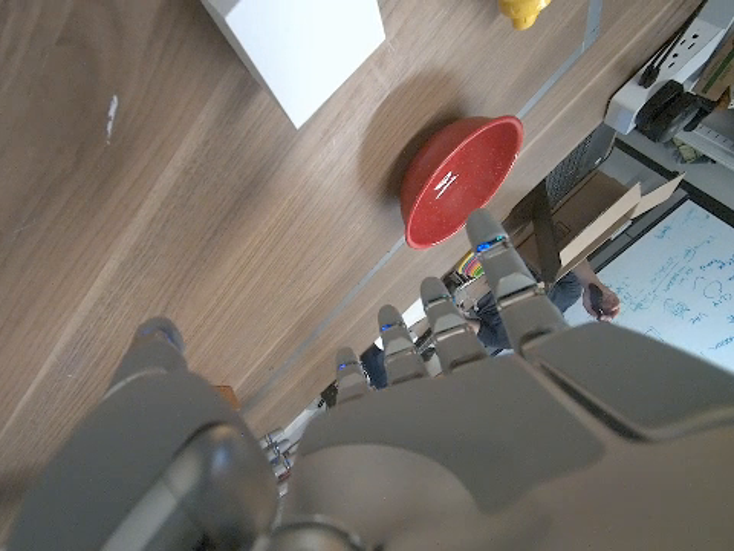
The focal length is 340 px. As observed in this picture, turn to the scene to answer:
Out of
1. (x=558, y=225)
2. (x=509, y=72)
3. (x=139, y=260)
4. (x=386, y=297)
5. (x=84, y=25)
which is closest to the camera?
(x=84, y=25)

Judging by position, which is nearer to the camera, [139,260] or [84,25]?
[84,25]

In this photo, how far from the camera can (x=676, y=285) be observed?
6.138 feet

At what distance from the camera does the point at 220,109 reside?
0.225m

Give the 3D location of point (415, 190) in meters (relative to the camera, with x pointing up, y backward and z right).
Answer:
(0.080, -0.368, 0.047)

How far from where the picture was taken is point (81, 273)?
9.15 inches

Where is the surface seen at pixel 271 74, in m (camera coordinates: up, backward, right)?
(0.090, -0.165, -0.048)

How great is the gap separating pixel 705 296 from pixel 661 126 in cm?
167.1

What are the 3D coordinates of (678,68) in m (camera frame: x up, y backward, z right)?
(0.291, -0.611, 0.470)

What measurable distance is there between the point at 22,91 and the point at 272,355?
432 mm

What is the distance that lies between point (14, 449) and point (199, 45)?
419 millimetres

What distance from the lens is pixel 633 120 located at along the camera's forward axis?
2.127ft

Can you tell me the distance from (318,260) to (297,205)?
0.103 metres

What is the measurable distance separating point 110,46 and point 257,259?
8.15 inches

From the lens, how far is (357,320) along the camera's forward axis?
0.644m

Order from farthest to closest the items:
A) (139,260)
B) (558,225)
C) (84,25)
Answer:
(558,225)
(139,260)
(84,25)

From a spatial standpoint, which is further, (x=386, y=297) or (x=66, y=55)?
(x=386, y=297)

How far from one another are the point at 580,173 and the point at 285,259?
0.923m

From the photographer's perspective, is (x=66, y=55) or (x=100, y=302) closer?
(x=66, y=55)

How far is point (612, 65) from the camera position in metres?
0.561

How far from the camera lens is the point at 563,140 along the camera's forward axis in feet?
2.125

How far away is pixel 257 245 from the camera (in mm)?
337

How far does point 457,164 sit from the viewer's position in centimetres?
45.0
